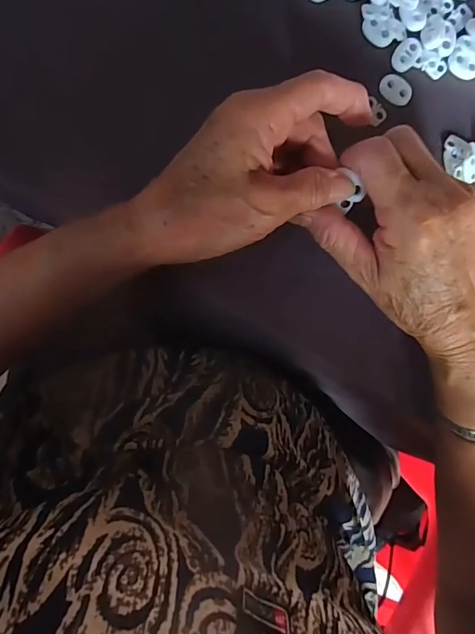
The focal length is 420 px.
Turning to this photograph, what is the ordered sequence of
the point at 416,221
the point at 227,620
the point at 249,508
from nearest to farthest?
the point at 227,620, the point at 416,221, the point at 249,508

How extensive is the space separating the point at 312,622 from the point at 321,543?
5.4 cm

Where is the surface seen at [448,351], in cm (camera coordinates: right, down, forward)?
(12.0, 1.9, 24.2)

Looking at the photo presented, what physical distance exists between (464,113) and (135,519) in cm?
32.4

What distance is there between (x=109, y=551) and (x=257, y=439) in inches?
4.70

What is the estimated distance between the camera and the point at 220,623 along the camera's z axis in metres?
0.181

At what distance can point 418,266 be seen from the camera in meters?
0.218

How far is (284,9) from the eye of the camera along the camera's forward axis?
0.266m

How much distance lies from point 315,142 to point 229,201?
2.84 inches

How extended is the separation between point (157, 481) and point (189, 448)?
29 mm

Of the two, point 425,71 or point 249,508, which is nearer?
point 249,508

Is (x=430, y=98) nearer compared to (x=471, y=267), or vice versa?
(x=471, y=267)

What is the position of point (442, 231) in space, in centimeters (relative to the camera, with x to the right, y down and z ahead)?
(10.1, -4.2, 20.8)

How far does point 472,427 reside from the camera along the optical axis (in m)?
0.256

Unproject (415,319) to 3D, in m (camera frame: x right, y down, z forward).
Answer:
(0.101, 0.001, 0.239)

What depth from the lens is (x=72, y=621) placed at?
15.7 cm

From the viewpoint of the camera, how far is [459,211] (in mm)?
206

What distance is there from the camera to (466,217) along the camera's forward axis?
208mm

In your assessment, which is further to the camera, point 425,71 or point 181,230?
point 425,71

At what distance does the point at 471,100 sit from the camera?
0.285 meters

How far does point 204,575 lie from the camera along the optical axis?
0.644ft

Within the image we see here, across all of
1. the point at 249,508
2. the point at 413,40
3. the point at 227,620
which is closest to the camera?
the point at 227,620
